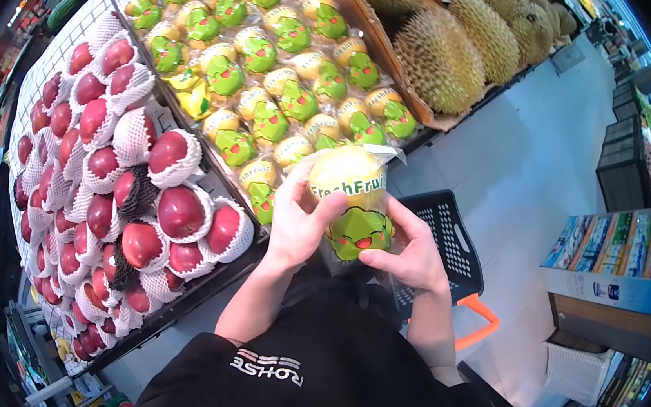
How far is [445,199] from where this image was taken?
0.998 meters

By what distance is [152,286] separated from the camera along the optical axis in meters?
0.368

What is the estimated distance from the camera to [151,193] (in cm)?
33.2

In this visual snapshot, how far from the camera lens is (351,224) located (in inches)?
9.02

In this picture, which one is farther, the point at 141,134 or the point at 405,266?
the point at 141,134

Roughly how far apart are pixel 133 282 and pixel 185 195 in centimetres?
22.8

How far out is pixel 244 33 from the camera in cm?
36.6

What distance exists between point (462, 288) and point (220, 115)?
1005mm

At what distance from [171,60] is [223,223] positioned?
32.8 centimetres

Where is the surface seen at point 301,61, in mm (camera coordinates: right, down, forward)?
(-44, -277, 411)

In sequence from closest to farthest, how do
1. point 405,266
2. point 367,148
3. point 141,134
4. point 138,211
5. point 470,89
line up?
point 367,148
point 405,266
point 141,134
point 138,211
point 470,89

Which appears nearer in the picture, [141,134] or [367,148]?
[367,148]

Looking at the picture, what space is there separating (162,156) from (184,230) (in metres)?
0.132

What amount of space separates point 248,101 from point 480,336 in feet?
2.890

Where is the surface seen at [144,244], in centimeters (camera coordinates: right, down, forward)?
(-31.9, 6.8, 33.1)

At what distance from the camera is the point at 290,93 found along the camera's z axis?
0.420m

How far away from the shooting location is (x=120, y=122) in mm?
286

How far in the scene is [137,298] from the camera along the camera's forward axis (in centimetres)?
36.2

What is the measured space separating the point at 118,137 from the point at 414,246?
472 mm

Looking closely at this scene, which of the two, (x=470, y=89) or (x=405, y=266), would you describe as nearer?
(x=405, y=266)

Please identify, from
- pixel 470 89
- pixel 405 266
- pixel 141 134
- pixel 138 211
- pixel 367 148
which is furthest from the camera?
pixel 470 89

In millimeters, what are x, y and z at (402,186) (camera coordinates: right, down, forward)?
(445, -102, 1341)

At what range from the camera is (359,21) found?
0.383 m
